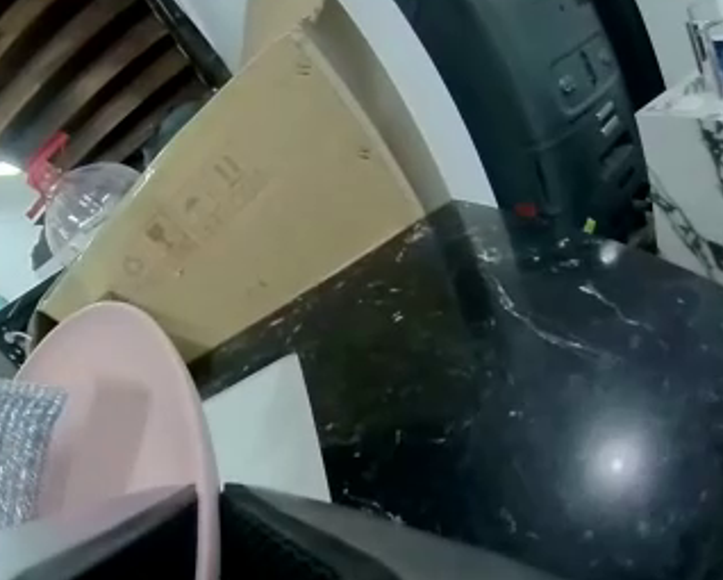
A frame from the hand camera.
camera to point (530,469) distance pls around 17.4 centimeters
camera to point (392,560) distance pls around 6.5 centimeters
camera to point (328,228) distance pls around 46.3 centimeters
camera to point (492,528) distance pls around 15.5 centimeters
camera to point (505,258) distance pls around 34.4 centimeters
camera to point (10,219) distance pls around 220.3 centimeters
